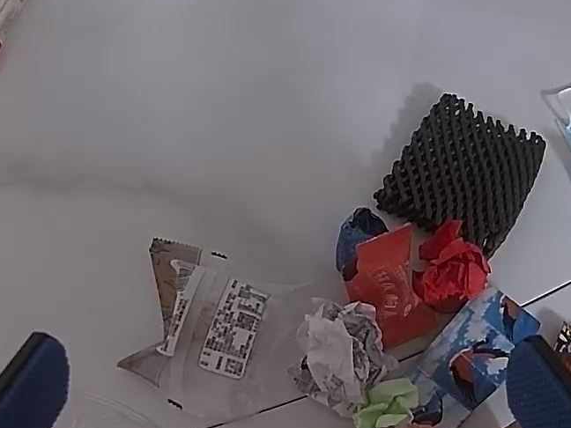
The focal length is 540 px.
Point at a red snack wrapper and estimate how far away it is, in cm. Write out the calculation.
Pixel: (455, 274)
Edges: (416, 293), (478, 245)
Size in pixels = sqrt((478 - 416)^2 + (293 - 245)^2) = 78 px
Real size ≈ 4.6 cm
Distance = focal length * real size / size in pixels = 540 * 4.6 / 78 = 31.8 cm
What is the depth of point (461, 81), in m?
0.45
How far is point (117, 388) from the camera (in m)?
0.31
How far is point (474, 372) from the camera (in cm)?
28.4
